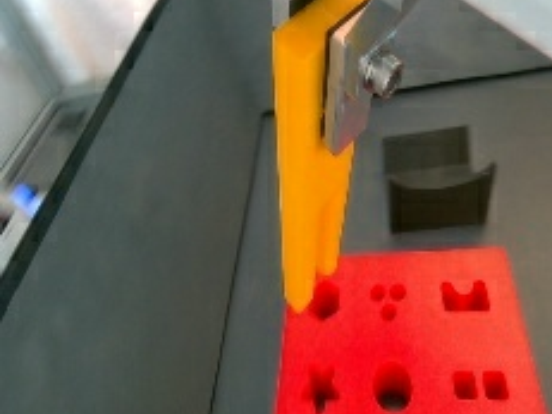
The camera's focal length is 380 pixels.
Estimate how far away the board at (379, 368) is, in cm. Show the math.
Physical span ≈ 22.8 cm
Edge pixels: (280, 368), (534, 368)
Span in pixels = 534 − 280 = 254 px
Distance from the camera = focal length × physical span / span in pixels = 380 × 22.8 / 254 = 34.1 cm
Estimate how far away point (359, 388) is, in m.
0.34
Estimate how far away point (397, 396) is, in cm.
36.8
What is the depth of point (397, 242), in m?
0.48
